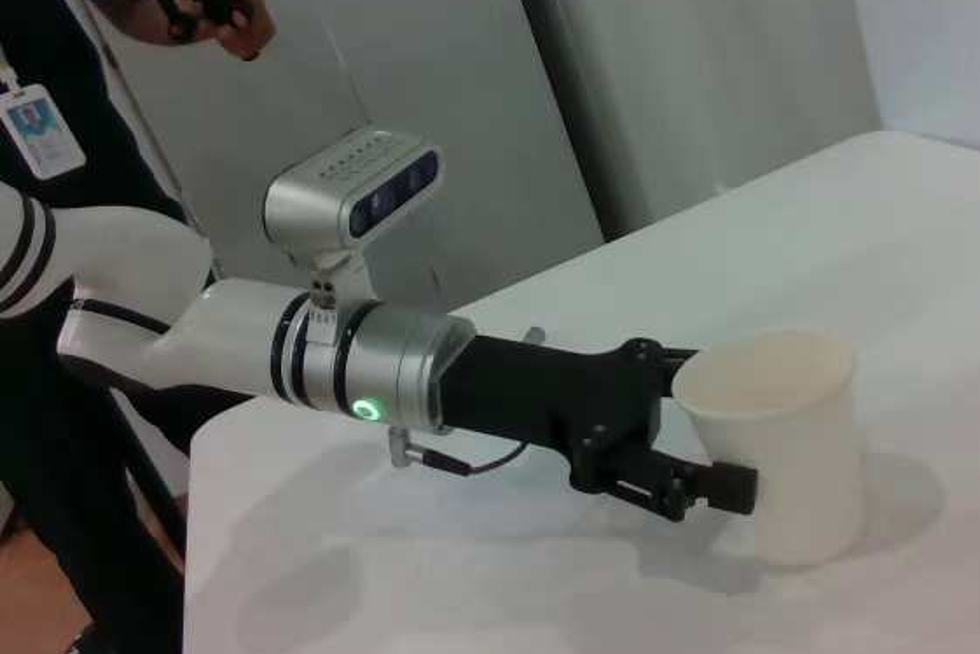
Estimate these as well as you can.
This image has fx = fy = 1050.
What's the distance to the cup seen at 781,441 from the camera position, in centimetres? 41.4 centimetres
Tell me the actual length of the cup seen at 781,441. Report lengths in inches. 3.9 inches
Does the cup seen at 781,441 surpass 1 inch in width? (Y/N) Y
